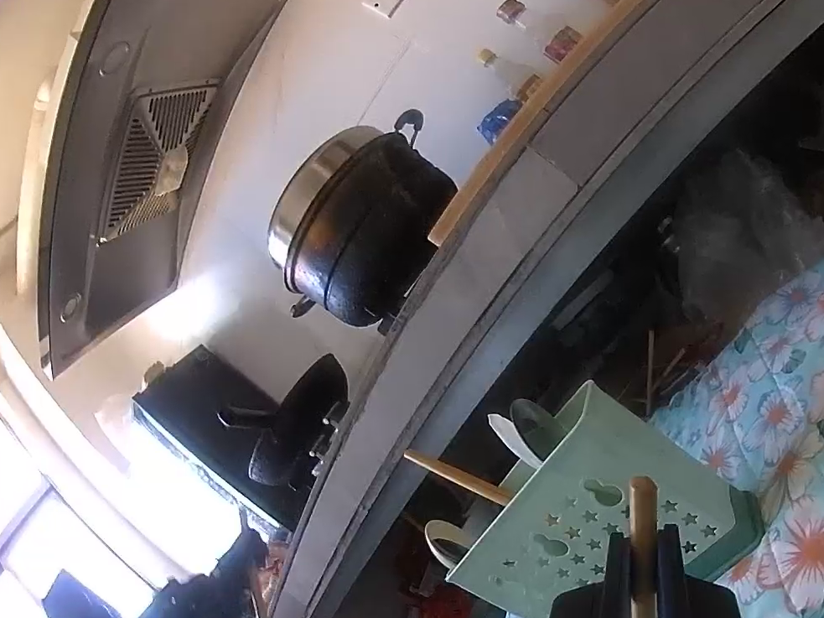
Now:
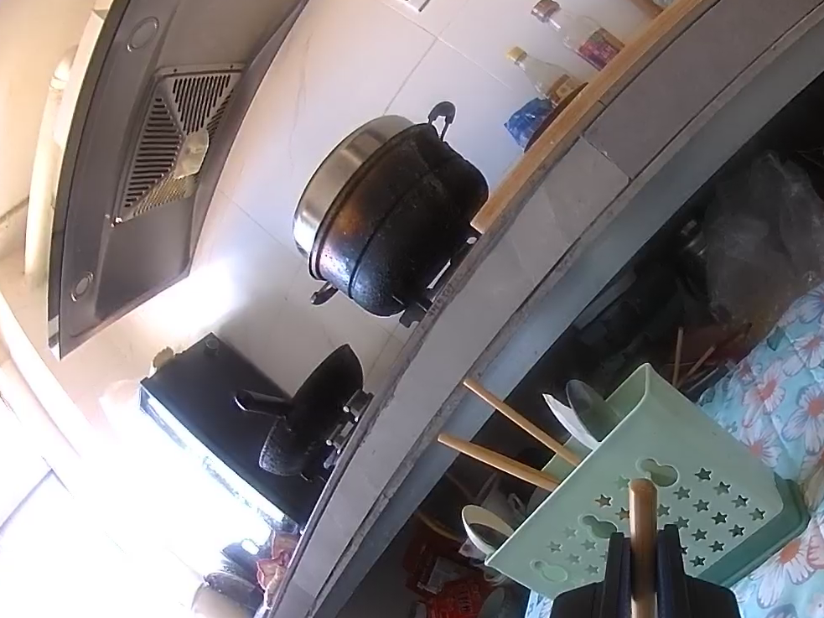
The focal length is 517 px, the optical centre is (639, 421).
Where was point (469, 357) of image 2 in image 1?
[434, 370]
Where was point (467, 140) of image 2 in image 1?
[441, 144]
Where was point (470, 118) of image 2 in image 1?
[447, 120]
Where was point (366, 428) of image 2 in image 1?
[341, 442]
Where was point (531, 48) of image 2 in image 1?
[499, 49]
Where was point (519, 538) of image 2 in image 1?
[476, 555]
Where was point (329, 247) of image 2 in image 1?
[302, 262]
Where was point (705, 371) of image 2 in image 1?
[677, 372]
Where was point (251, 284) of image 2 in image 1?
[239, 294]
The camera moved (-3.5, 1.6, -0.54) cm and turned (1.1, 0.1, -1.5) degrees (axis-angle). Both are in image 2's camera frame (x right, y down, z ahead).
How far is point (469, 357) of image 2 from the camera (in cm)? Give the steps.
Match in image 1: (434, 370)
Lens distortion: too large to triangulate
Depth by eye ~ 47.3 cm
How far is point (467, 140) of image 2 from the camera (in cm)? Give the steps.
Match in image 1: (441, 144)
Lens distortion: too large to triangulate
Depth by eye ~ 85.6 cm
